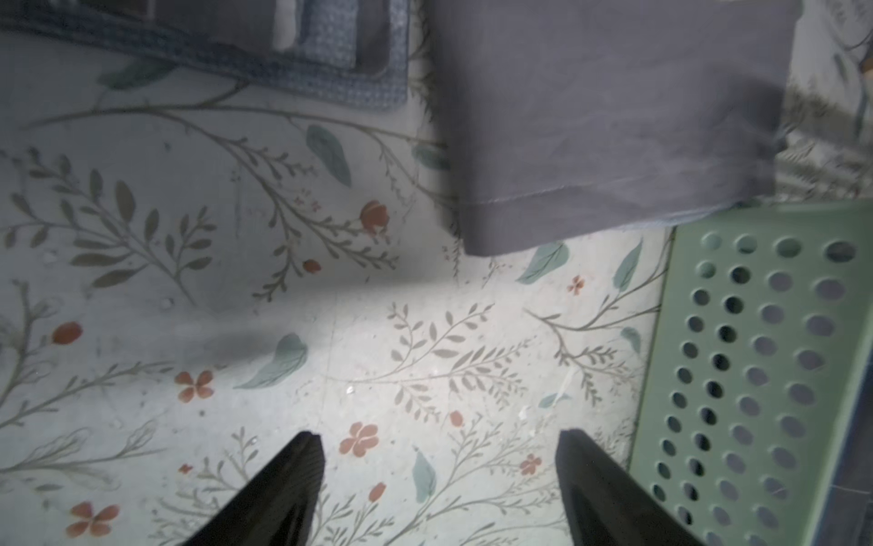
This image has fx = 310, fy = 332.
[request] fingers -> the grey cloth at (x=610, y=107): lateral, vertical, depth?
A. right 7 centimetres, down 9 centimetres and forward 8 centimetres B. left 7 centimetres, down 9 centimetres and forward 8 centimetres C. left 7 centimetres, up 9 centimetres and forward 8 centimetres D. right 7 centimetres, up 9 centimetres and forward 8 centimetres
[reply] D
[request] Would the hand remain short of the mint-green basket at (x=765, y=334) following a 2 centimetres forward move along its axis?
A. Yes B. No
[reply] A
[request] is the mint-green basket more right than the gripper fingers
A. Yes B. No
[reply] A
